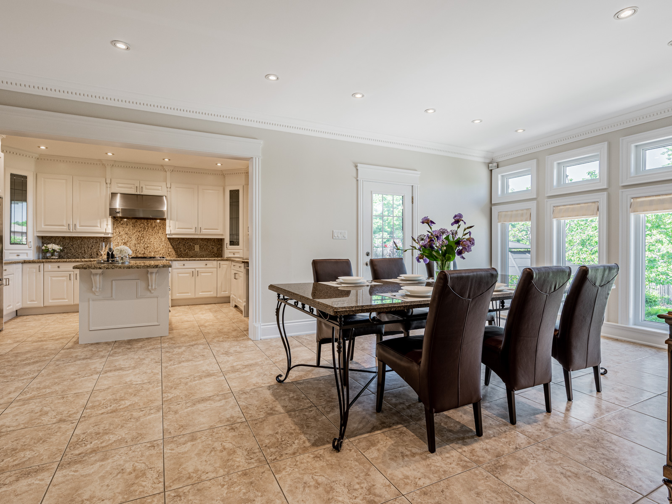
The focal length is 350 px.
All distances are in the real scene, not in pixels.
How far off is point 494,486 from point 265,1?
2.87m

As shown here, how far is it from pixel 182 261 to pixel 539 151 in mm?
5903

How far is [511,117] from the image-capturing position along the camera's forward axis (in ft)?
13.7

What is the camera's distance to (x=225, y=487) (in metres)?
1.52

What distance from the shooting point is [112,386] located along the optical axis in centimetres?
262

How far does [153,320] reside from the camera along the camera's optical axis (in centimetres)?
407

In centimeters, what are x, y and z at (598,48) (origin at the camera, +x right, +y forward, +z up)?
(197, 271, 153)

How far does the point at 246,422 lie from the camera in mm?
2096

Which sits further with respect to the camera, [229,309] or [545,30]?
[229,309]

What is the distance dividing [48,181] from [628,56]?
7.39 metres

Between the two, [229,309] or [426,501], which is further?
[229,309]

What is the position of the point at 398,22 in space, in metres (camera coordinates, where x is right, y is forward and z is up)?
(0.42, 2.40, 1.55)

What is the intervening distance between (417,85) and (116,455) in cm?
357

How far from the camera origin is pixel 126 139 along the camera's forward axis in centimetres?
342

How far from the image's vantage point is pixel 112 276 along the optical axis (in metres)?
3.85

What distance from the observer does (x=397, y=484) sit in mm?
1562

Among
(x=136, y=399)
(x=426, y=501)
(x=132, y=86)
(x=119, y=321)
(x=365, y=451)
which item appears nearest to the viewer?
(x=426, y=501)

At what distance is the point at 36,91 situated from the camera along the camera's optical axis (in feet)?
10.2

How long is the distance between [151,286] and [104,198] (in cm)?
295

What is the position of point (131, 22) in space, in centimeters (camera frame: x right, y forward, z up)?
(-138, 235, 155)

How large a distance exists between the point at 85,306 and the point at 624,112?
629 cm

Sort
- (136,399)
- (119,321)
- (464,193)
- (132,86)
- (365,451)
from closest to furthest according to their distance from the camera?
(365,451) → (136,399) → (132,86) → (119,321) → (464,193)

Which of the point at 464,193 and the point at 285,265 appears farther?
the point at 464,193
